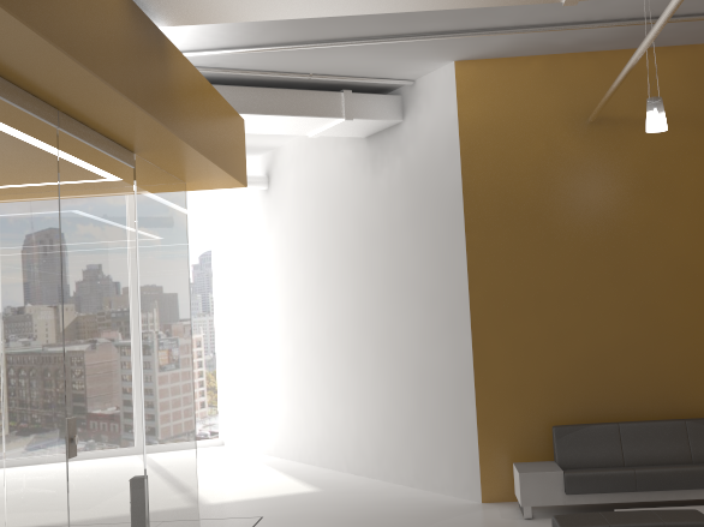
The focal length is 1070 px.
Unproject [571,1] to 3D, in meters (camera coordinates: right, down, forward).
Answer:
(1.54, -1.84, 7.42)

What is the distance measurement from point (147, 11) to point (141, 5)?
0.14 meters

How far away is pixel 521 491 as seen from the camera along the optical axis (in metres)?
9.62

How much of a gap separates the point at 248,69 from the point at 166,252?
2471mm

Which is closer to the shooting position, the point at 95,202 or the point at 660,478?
the point at 95,202

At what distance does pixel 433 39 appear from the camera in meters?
9.87

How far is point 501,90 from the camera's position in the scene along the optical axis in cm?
1089

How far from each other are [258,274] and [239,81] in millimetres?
5347

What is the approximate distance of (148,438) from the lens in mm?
8472

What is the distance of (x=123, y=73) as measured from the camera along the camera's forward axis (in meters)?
6.56

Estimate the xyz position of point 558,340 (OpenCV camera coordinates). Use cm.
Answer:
(207, 77, 1070)

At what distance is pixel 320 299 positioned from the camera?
14.2 metres

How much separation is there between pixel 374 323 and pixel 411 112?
8.56 feet

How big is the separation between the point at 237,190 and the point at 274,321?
2539 millimetres

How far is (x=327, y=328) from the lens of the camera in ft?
45.9

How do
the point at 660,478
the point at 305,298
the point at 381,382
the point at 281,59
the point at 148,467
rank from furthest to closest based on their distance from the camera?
the point at 305,298
the point at 381,382
the point at 281,59
the point at 660,478
the point at 148,467

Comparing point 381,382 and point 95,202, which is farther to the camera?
point 381,382

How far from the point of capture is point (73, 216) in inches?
277

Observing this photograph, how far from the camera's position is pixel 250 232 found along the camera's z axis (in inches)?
651

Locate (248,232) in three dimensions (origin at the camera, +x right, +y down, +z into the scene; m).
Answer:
(-1.62, -0.49, 16.65)

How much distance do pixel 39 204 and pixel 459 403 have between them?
18.9ft

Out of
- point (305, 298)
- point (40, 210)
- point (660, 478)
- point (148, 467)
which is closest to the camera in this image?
point (40, 210)

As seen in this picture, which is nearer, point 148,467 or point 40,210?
point 40,210
